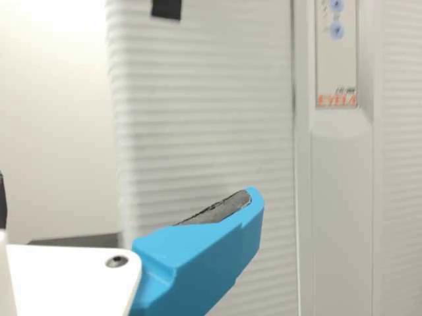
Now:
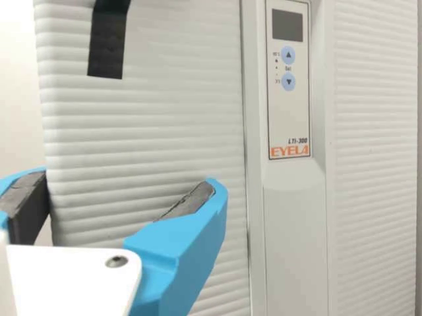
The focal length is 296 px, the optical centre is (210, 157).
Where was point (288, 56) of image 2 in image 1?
[336, 4]
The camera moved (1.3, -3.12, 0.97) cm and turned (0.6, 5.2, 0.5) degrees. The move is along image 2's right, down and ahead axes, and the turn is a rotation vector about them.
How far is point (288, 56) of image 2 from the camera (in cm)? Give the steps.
In image 1: (336, 4)
Lens distortion: small
Without the rotation = (336, 4) rotated by (-0.6, -5.2, -0.5) degrees = (304, 12)
Parallax in y = 12 - 56 = -44 px
Pixels from centre = 12 - 157 = -145 px
Depth = (focal length * move down - pixels from centre * move ahead) / parallax = (296 * (-3.12) - (-145) * 0.97) / (-44) = (-923.52 - (-140.65)) / (-44) = -782.87 / (-44) = 17.8 cm
